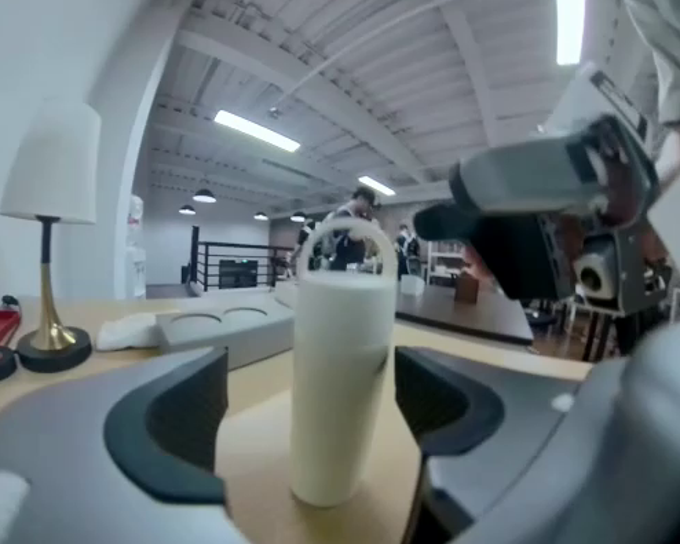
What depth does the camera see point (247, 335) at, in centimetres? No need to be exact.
roughly 29 cm

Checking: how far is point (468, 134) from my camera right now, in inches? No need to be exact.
roughly 101 in

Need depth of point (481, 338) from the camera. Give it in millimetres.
roughly 518 mm

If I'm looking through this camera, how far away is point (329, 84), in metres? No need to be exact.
roughly 1.73 m

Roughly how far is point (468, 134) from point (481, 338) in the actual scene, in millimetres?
roughly 3412 mm

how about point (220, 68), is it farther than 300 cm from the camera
no

